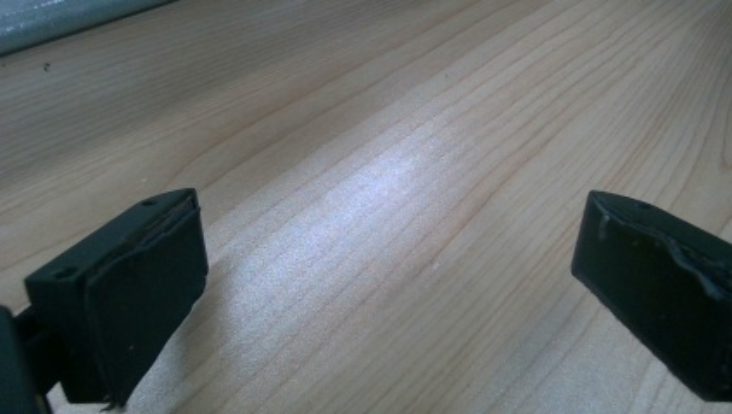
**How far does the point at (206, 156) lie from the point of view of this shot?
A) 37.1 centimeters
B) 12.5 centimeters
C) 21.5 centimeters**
B

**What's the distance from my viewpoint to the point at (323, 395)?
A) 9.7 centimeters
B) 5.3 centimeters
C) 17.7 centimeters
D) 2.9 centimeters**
A

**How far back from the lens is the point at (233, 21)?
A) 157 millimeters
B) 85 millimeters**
A

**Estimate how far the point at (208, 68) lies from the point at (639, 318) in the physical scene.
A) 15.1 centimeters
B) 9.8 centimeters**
A

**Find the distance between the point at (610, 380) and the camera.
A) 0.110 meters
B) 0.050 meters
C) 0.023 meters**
A

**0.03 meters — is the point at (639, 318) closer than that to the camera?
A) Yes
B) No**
B

